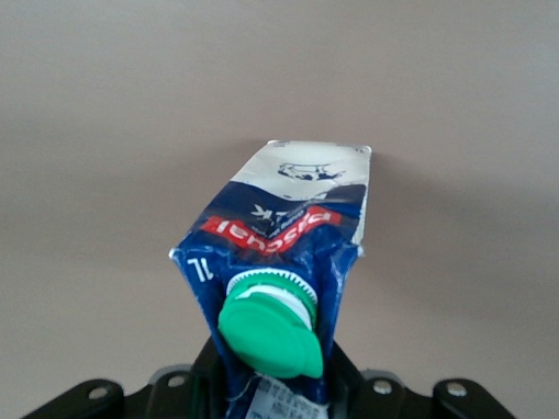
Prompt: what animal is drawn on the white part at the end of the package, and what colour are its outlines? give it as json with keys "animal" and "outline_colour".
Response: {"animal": "cow", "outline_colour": "dark blue"}

Prompt: I'd like to know which is nearer the camera: the carton at pixel (282, 239) or pixel (15, 95).
Response: The carton at pixel (282, 239)

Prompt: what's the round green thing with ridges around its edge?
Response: a plastic screw cap

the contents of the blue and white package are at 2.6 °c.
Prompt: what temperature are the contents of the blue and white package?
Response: the contents are at 2.6 °c.

Prompt: Would you say pixel (344, 68) lies more than 700 mm from where the camera is?
Response: No

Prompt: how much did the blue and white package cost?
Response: can't tell from the photo

